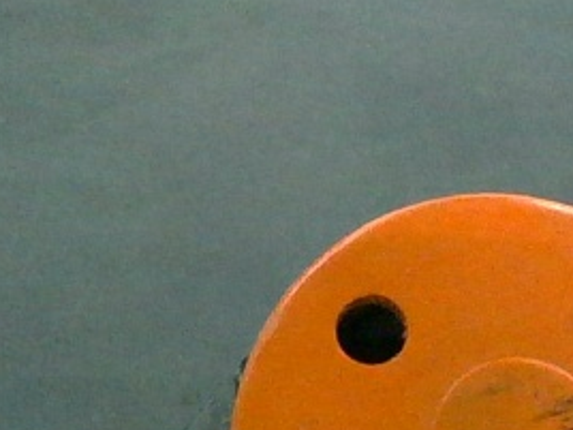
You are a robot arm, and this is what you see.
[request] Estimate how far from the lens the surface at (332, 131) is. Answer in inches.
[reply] Looks like 28.3 in.
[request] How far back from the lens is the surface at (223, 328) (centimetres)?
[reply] That's 48.1 cm.
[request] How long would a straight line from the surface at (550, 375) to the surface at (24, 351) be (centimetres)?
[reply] 43.1 cm
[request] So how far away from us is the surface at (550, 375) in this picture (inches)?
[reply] Looks like 2.7 in.
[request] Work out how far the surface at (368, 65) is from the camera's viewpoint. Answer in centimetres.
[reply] About 85.5 cm from the camera.
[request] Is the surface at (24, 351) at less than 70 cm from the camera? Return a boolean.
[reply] True
